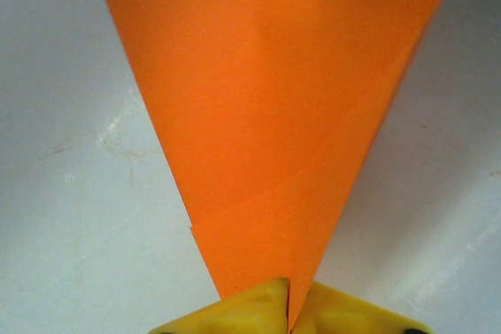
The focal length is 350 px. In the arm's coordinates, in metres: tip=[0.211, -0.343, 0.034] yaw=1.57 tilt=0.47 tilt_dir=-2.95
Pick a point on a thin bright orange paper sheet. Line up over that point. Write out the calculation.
Thin bright orange paper sheet: pixel (268, 58)
Going straight down, the gripper lands at: (295, 274)
Gap right in the image ≈ -0.005 m
Gap up in the image ≈ 0.067 m
Image right, in the arm's axes = (cos(yaw), sin(yaw)) = (cos(1.57), sin(1.57)) = (0.001, 1.000)
Image up, in the arm's axes = (-sin(yaw), cos(yaw)) = (-1.000, 0.001)
Move = gap right * image right + gap up * image up = -0.005 * (0.001, 1.000) + 0.067 * (-1.000, 0.001) = (-0.067, -0.005) m
Goal = tip + move = (0.211, -0.343) + (-0.067, -0.005) = (0.144, -0.348) m
Distance to move = sqrt((-0.067)^2 + (-0.005)^2) = 0.067 m
Lined up already (within 0.02 m)? 0.067 >= 0.02, so no
